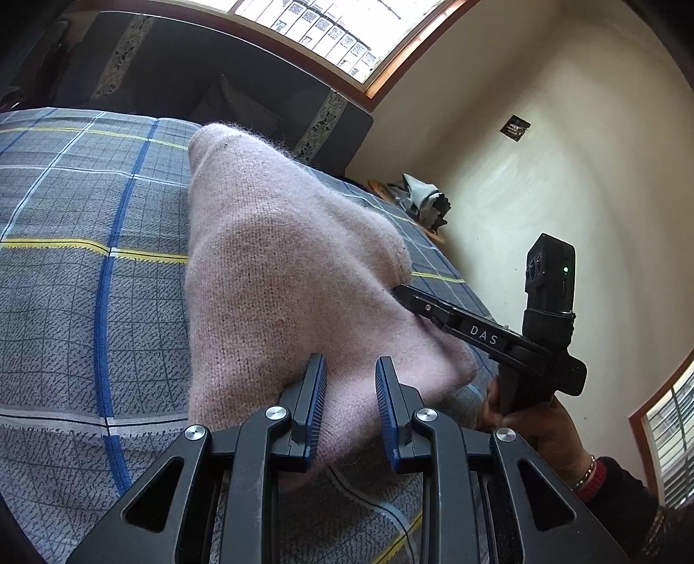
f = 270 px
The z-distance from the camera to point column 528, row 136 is 127 centimetres.
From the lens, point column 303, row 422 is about 8 centimetres away.
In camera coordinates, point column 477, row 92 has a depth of 141 centimetres.
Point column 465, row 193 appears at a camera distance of 160 centimetres.
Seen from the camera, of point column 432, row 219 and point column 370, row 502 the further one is point column 432, row 219.
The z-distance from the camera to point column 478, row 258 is 154 centimetres.
